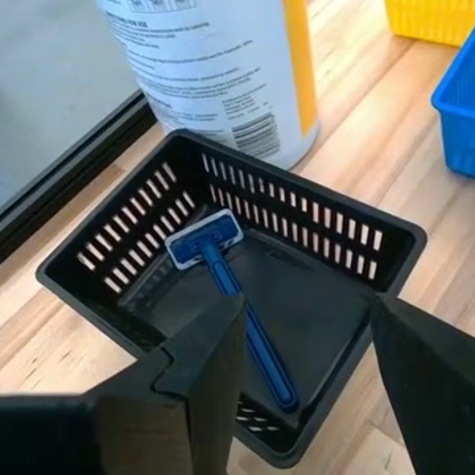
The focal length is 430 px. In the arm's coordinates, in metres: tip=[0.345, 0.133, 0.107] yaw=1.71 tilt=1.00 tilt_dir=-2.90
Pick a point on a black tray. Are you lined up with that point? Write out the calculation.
Black tray: pixel (376, 244)
Going straight down, the gripper lands at: (325, 391)
Error right in the image ≈ 0.028 m
Error up in the image ≈ 0.071 m
Image right, in the arm's axes = (cos(yaw), sin(yaw)) = (cos(1.71), sin(1.71)) = (-0.139, 0.990)
Image up, in the arm's axes = (-sin(yaw), cos(yaw)) = (-0.990, -0.139)
Move = error right × image right + error up × image up = 0.028 × (-0.139, 0.990) + 0.071 × (-0.990, -0.139) = (-0.074, 0.018) m
Goal = tip + move = (0.345, 0.133) + (-0.074, 0.018) = (0.271, 0.151) m
Distance to move = √((-0.074)² + 0.018²) = 0.076 m
Lined up (within 0.02 m)? 0.076 ≥ 0.02, so no
